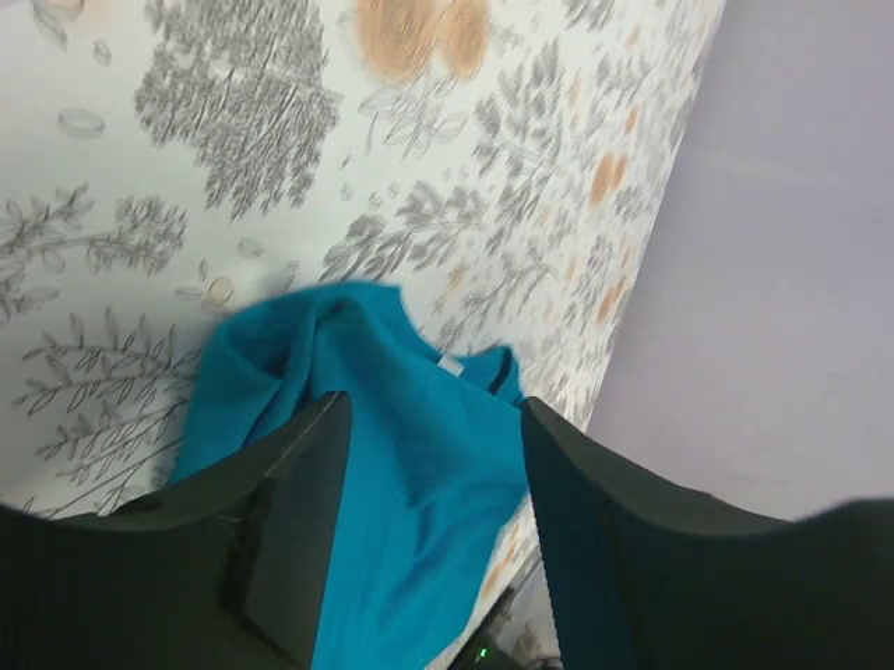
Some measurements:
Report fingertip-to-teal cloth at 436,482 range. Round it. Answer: Roughly 12 cm.
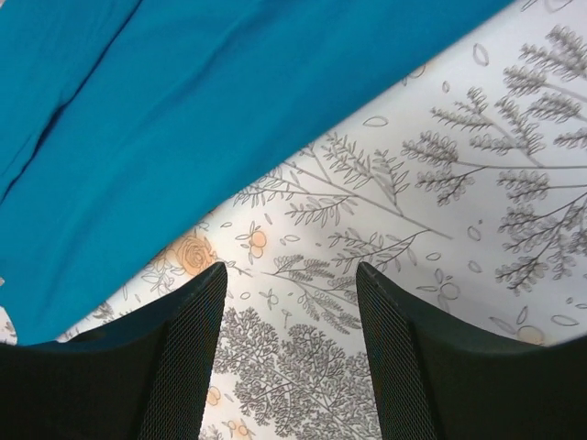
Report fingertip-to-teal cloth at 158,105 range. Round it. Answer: Roughly 15 cm.
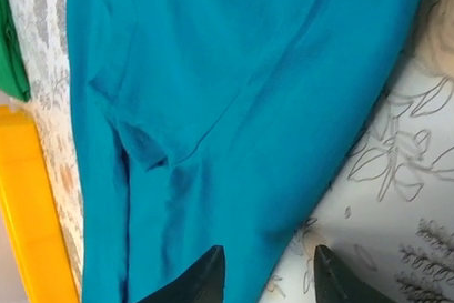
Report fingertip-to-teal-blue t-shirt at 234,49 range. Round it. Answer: Roughly 7 cm.
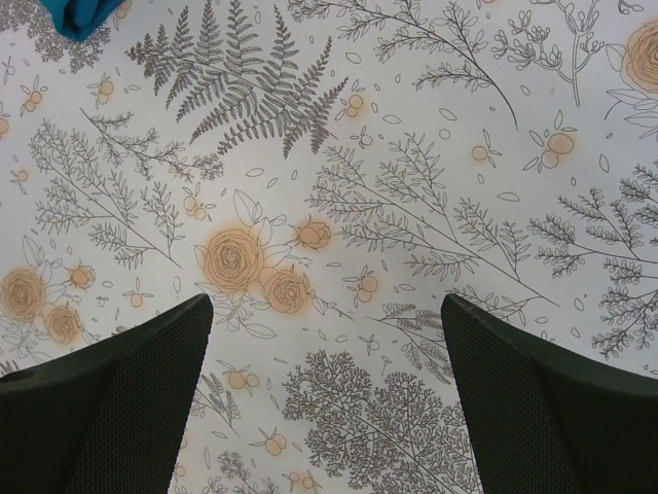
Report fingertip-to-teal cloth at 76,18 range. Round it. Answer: Roughly 28 cm.
